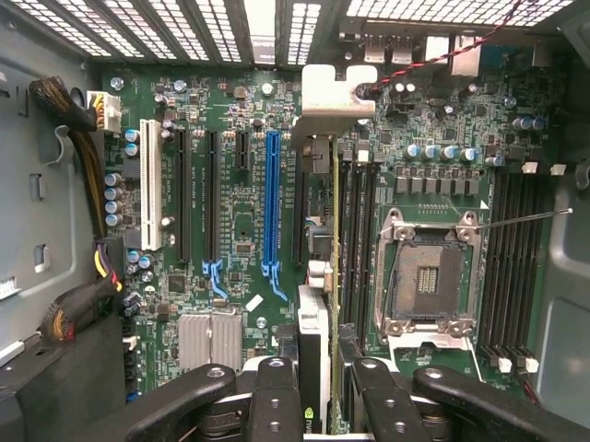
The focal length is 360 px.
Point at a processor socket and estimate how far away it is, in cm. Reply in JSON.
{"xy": [430, 271], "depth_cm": 26.5}
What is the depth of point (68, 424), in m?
0.18
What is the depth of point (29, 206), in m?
0.19
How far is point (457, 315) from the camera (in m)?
0.27
